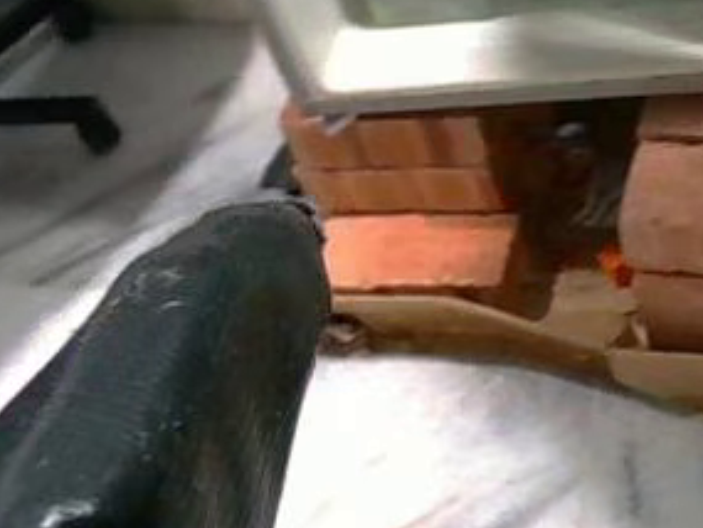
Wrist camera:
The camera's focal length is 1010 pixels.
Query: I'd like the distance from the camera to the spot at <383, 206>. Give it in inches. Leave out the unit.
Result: 38.8
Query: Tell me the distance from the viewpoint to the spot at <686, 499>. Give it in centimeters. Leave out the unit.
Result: 78.3
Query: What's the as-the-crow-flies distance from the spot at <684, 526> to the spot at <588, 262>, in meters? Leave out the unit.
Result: 0.273
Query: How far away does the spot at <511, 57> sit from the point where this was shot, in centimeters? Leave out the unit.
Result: 82.4
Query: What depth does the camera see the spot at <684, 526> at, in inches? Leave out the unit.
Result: 30.3
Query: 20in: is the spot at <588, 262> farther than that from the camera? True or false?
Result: True
